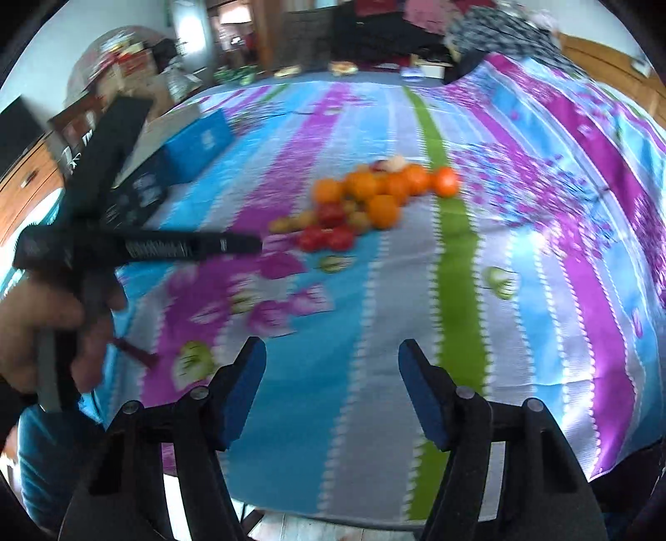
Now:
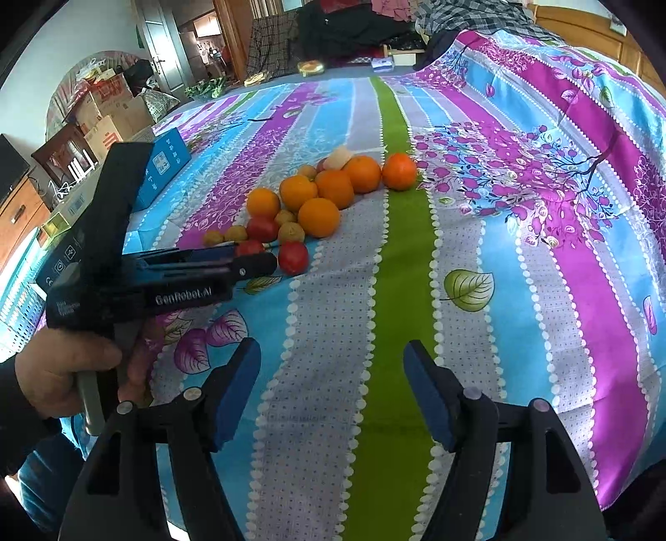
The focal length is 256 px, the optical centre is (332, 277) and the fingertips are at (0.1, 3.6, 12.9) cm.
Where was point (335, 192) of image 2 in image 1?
[395, 192]
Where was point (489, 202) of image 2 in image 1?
[515, 217]
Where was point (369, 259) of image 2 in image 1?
[429, 250]
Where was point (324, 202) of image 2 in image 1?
[389, 198]
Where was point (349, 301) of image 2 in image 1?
[414, 282]
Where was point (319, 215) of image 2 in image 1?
[384, 209]
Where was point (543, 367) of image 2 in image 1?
[555, 346]
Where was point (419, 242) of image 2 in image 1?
[464, 242]
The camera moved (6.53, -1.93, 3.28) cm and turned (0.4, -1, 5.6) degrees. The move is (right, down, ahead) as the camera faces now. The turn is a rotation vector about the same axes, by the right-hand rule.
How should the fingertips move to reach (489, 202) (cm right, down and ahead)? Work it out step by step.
In image 1: (515, 217)
Lens distortion: too large to triangulate
Depth by eye ≈ 23.0 cm
Right of the camera ≈ 16.9 cm
Down from the camera ≈ -8.1 cm
Offset = (right, down, depth) - fingertips = (16.9, -8.1, 23.0) - (0.1, 3.6, 12.9) = (16.8, -11.7, 10.1) cm
Between the fingers? no
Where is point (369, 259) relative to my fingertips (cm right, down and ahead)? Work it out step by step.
In image 1: (429, 250)
Lens distortion: too large to triangulate
Depth by eye ≈ 18.8 cm
Right of the camera = (x - centre x) * depth / focal length = (369 - 332) * 18.8 / 256 = 2.7 cm
Down from the camera = (y - centre y) * depth / focal length = (259 - 277) * 18.8 / 256 = -1.3 cm
Offset = (right, down, depth) - fingertips = (2.7, -1.3, 18.8) - (0.1, 3.6, 12.9) = (2.6, -4.9, 5.9) cm
Between the fingers? no
